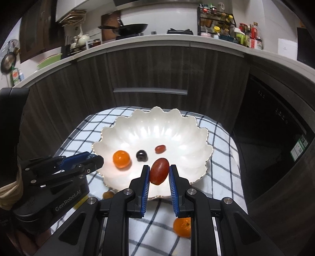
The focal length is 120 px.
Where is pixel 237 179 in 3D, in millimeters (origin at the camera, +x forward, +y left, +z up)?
(240, -193, -108)

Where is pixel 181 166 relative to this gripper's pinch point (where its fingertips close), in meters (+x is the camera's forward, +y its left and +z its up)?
(0.153, -0.053, -0.037)

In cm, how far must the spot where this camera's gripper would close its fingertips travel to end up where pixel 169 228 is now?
15.0

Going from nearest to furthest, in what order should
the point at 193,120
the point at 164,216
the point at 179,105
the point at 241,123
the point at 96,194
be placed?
the point at 164,216 → the point at 96,194 → the point at 193,120 → the point at 241,123 → the point at 179,105

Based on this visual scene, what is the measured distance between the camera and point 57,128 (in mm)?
737

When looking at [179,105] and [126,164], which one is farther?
[179,105]

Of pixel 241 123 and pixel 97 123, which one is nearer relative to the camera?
pixel 97 123

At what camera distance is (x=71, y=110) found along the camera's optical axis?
86.6 cm

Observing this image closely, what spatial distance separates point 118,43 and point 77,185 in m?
0.87

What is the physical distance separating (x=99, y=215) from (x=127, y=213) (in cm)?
2.0

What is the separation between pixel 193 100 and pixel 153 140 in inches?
23.12

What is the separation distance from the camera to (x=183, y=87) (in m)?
0.77

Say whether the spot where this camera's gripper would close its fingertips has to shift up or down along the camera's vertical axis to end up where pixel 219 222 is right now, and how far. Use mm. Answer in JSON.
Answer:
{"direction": "down", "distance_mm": 21}

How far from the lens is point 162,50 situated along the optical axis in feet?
2.04

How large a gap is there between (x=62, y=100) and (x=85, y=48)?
774mm

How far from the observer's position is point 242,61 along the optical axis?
0.52 meters

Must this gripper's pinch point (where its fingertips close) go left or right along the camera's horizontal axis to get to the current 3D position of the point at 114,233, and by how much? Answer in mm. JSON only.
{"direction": "left", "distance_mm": 23}

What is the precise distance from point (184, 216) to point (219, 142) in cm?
32.2

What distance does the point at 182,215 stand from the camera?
65mm

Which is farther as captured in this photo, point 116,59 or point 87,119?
point 116,59

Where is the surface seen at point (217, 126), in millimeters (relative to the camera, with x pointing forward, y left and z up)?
(397, -208, 36)

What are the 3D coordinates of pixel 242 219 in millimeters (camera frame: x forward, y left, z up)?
(45, -49, -48)

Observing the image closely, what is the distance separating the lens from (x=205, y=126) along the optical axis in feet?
1.29

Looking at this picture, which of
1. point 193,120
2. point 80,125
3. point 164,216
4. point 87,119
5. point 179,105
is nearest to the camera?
point 164,216

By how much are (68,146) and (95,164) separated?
1.042 ft

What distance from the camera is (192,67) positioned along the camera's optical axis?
25.80 inches

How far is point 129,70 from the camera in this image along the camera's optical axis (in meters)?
0.76
